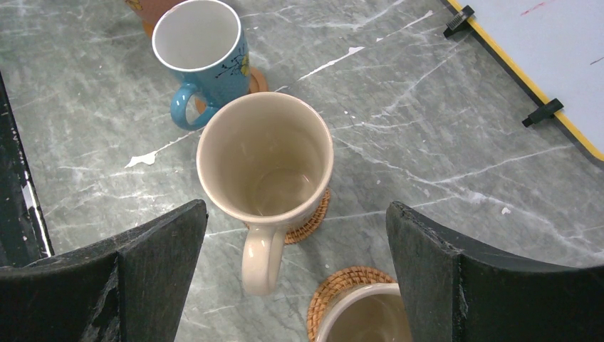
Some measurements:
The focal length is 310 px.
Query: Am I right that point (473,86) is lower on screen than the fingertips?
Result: no
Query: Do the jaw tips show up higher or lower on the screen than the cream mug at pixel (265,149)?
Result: lower
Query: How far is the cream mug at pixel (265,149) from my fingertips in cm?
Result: 13.8 cm
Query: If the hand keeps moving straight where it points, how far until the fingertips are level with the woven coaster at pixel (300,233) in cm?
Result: 7.9 cm
